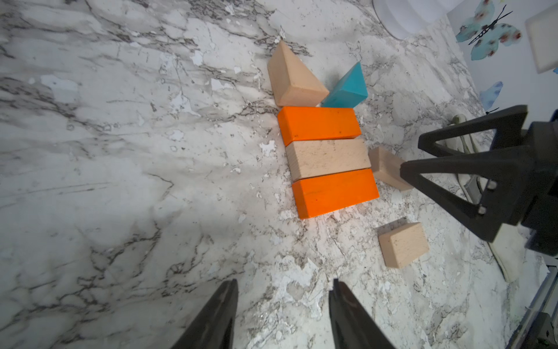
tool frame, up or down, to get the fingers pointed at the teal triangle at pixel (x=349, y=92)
up
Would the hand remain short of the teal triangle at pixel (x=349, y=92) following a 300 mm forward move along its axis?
no
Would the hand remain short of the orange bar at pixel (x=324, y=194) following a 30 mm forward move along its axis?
yes
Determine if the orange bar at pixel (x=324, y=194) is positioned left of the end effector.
no
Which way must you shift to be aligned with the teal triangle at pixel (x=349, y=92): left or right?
right
